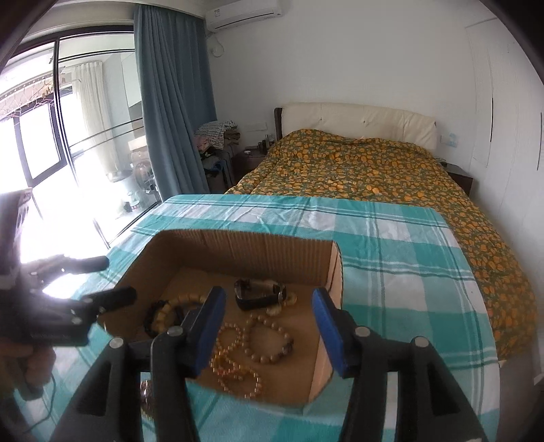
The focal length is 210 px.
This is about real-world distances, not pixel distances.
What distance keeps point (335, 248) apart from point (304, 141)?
5.801 ft

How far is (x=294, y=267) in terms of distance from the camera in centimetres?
29.6

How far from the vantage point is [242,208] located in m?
0.55

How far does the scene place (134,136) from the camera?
6.889 feet

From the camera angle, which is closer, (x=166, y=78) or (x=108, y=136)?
(x=166, y=78)

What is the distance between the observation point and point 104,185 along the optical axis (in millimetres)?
2195

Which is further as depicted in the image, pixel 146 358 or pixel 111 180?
pixel 111 180

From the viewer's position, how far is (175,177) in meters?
1.62

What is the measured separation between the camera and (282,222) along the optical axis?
469mm

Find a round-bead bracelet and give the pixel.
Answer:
(272,340)

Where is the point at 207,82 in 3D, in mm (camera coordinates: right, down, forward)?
(-734, -1840, 1948)

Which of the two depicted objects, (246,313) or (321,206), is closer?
(246,313)

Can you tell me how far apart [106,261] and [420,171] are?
196.0 cm

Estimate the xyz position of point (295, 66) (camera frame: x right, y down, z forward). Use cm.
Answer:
(28.7, -176.5, 163.7)

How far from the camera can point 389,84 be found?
1416 mm

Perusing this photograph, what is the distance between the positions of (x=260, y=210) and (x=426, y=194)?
1.22 m

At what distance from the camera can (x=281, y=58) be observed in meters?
1.62

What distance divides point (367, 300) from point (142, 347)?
0.29 meters
